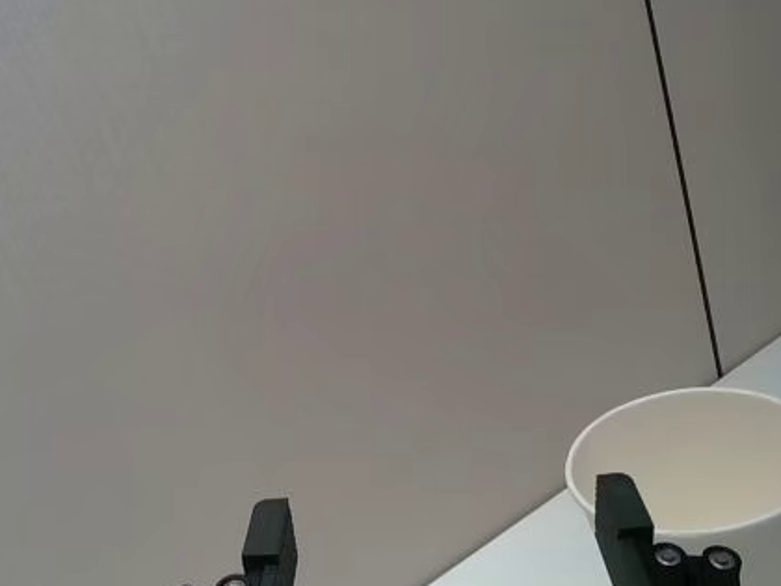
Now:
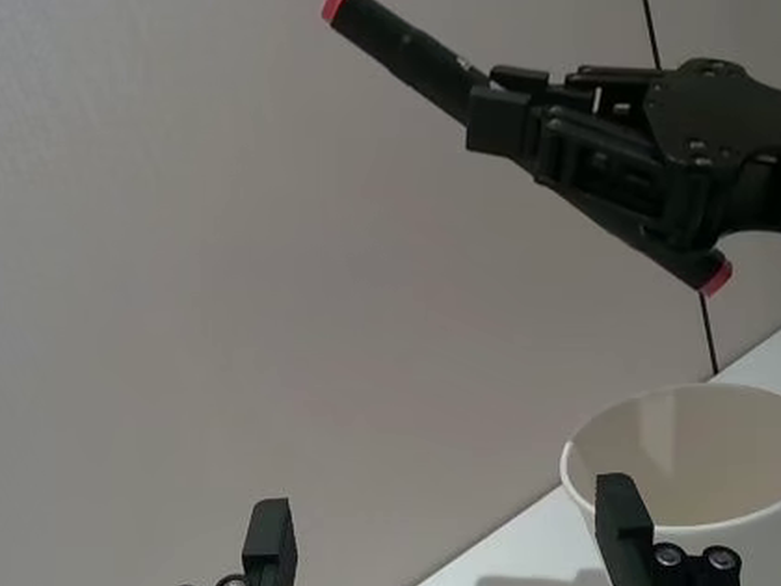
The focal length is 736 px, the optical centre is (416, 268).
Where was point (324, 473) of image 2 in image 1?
[331, 475]
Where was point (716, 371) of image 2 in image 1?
[720, 373]
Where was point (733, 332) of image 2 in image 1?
[737, 333]
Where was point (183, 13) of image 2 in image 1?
[191, 22]
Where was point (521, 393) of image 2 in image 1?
[526, 395]
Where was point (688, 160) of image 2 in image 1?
moved
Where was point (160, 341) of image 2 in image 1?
[170, 345]
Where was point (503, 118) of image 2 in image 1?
moved
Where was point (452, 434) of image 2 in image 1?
[458, 436]
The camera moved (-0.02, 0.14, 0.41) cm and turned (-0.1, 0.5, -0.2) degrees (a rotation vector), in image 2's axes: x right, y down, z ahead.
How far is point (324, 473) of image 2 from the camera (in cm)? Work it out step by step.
Match in image 1: (331, 475)
Lens distortion: small
Corrected for the turn = (331, 475) rotated by (0.1, -0.5, 0.2) degrees = (324, 474)
Shift in y = 474 - 473 = 1 px, too small to triangulate
Depth by eye ≈ 36.5 cm
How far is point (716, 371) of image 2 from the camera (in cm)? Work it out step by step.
Match in image 1: (720, 373)
Lens distortion: small
Corrected for the turn = (720, 373) rotated by (0.1, -0.5, 0.2) degrees = (712, 372)
Shift in x = 712 - 716 = -4 px, too small to triangulate
Depth by eye ≈ 51.7 cm
